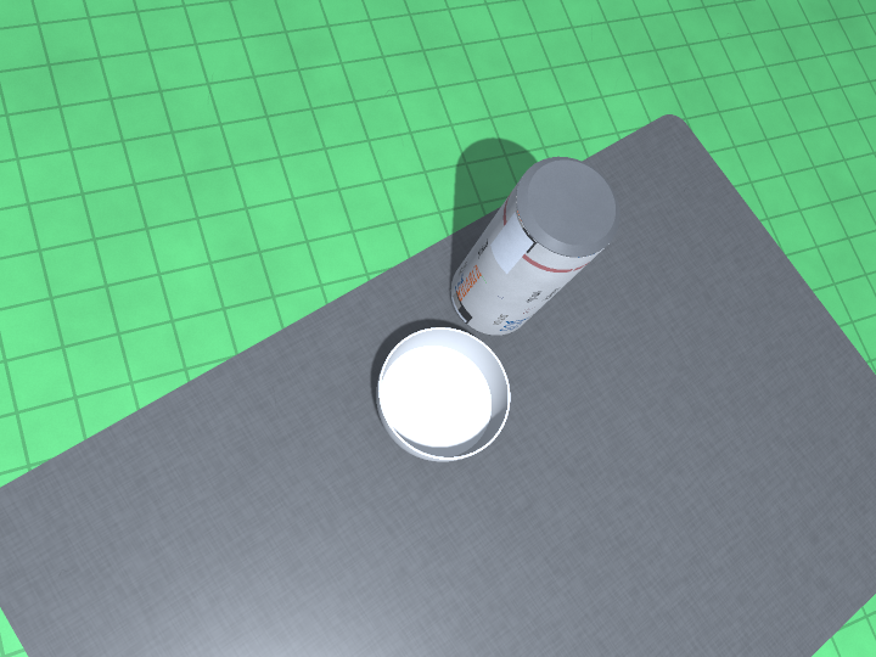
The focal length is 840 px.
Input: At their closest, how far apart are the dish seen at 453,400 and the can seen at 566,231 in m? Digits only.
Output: 0.014
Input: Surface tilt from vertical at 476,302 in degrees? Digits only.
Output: 0
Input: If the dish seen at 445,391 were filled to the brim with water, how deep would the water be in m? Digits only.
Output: 0.022
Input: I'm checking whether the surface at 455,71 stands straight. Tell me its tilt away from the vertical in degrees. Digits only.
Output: 90
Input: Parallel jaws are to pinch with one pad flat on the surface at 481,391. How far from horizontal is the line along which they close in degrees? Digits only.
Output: 90
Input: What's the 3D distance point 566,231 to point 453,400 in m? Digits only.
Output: 0.142
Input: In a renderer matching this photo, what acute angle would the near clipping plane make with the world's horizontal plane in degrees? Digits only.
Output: 23
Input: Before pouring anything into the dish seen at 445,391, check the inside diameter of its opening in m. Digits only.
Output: 0.073
